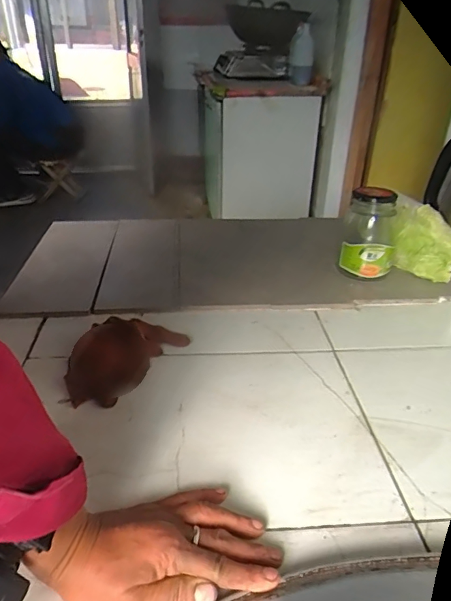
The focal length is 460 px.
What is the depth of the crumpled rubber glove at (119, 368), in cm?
57.0
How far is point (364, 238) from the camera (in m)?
0.735
